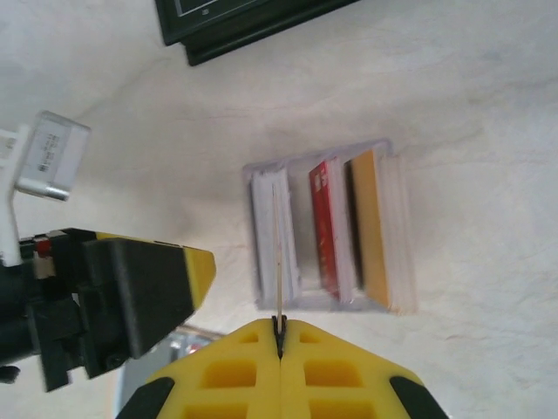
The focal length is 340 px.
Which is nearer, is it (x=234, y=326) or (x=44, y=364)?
(x=44, y=364)

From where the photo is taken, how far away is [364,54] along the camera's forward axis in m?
0.265

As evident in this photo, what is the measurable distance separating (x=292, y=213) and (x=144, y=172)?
14.5 centimetres

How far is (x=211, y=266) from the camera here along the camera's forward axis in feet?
0.698

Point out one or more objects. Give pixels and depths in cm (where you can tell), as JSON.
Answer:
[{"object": "clear slotted card holder", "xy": [399, 244]}, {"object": "tan card", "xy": [368, 223], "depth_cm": 19.1}, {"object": "red card", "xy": [324, 227], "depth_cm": 22.2}, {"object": "pale card", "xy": [261, 227], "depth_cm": 22.4}, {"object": "thin card", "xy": [277, 253], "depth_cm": 21.9}]

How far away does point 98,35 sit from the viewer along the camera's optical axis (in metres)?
0.330

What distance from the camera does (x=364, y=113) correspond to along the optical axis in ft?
0.867

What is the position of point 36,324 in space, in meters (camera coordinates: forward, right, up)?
(0.144, -0.102, -0.048)

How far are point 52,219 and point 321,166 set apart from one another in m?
0.286

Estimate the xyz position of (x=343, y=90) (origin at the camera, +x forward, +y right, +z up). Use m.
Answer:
(0.269, 0.054, 0.095)

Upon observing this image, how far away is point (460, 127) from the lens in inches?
9.71

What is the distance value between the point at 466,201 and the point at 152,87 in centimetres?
28.2

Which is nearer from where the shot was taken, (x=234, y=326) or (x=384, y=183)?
(x=384, y=183)

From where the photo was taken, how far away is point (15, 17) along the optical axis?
0.359 meters

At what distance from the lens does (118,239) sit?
0.164m

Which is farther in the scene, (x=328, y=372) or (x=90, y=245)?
(x=90, y=245)

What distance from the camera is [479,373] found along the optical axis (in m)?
0.242

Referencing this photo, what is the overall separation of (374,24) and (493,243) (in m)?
0.186
